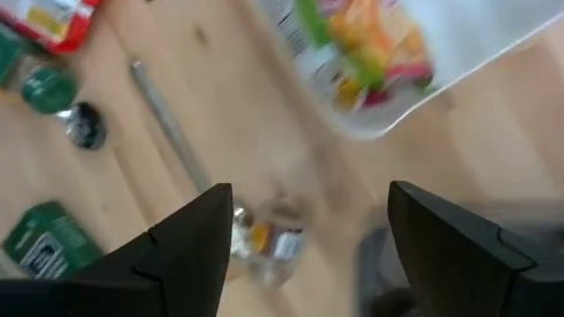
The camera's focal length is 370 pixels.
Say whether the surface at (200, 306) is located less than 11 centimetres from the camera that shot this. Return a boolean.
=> True
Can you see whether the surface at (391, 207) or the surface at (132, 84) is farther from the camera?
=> The surface at (132, 84).
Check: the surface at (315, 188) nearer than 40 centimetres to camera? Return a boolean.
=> True
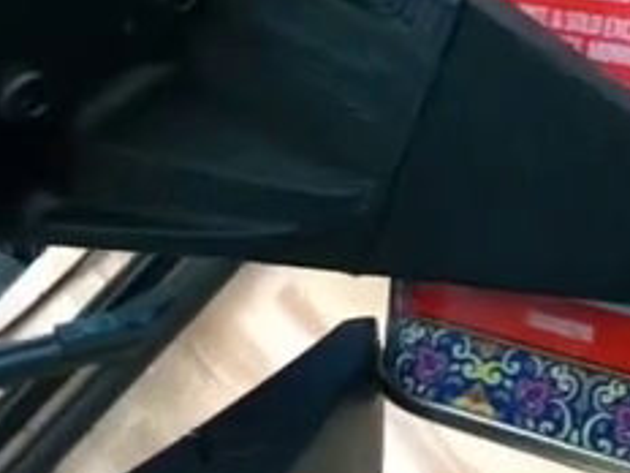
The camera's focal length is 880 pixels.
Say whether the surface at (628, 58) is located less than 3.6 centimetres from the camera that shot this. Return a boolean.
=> False
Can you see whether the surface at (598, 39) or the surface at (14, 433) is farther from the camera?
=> The surface at (14, 433).
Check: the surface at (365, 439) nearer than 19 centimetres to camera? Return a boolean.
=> True
